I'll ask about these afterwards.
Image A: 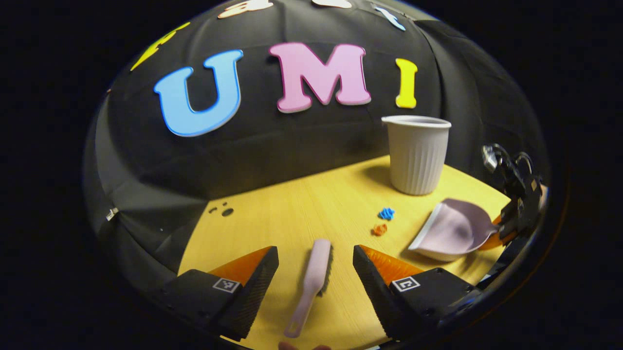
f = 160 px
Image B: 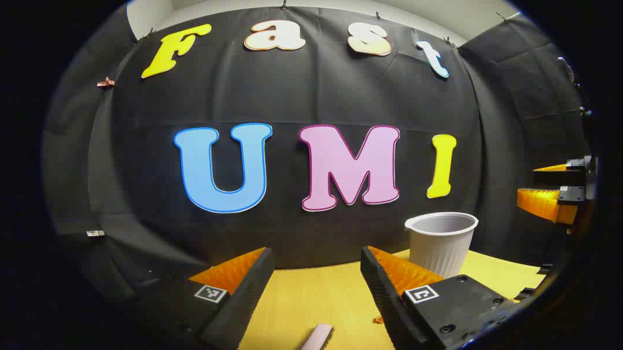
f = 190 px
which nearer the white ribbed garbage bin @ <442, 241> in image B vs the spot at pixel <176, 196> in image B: The white ribbed garbage bin @ <442, 241> in image B.
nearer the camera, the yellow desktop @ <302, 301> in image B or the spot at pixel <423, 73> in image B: The yellow desktop @ <302, 301> in image B.
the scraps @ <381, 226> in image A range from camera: 378 mm.
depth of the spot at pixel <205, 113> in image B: 521 mm.
